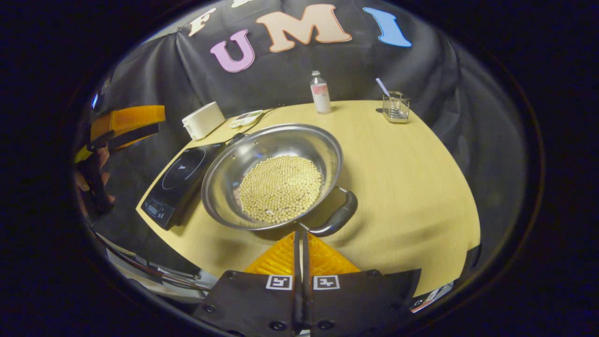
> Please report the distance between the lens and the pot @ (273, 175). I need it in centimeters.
It's about 32.4 centimeters away.
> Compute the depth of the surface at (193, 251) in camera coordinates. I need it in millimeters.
Roughly 209 millimeters.
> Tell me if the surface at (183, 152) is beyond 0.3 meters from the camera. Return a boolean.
True
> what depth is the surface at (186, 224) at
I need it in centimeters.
That's 26.4 centimeters.
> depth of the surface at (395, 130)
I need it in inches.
14.4 inches from the camera.
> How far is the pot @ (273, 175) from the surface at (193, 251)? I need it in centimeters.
Somewhere around 26.8 centimeters.
